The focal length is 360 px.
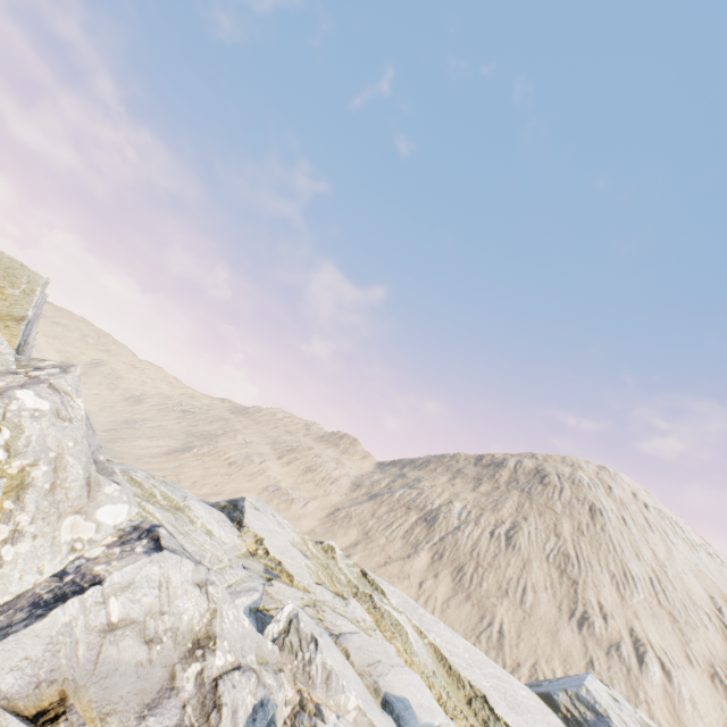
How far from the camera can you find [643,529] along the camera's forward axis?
68.7 meters

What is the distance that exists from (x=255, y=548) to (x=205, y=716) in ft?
35.1

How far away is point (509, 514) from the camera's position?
224 ft

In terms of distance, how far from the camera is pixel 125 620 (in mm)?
7719

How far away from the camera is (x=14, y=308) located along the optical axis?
15.7m

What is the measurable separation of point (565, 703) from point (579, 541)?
163ft

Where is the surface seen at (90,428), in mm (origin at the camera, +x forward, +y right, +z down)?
(10734, -8068, 1929)

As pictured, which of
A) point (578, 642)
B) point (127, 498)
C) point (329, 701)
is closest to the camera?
point (127, 498)

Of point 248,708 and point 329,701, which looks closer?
point 248,708

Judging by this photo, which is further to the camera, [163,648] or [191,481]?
[191,481]

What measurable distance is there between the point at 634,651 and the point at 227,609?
182ft

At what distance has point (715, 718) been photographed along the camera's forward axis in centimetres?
3734

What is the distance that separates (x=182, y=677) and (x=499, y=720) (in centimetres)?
1558

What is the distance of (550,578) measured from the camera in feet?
174

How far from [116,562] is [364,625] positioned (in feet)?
40.5

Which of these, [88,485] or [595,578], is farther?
[595,578]

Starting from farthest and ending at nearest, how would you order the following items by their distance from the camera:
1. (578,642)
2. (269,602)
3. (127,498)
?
(578,642) → (269,602) → (127,498)

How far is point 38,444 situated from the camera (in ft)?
27.0

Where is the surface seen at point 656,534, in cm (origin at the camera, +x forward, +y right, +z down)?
(6850, 5512, 3222)

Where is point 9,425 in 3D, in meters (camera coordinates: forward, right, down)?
(8.09, -7.87, 1.38)

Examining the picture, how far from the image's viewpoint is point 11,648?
245 inches

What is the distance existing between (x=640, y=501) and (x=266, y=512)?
89.9 meters

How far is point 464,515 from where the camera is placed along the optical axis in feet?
221
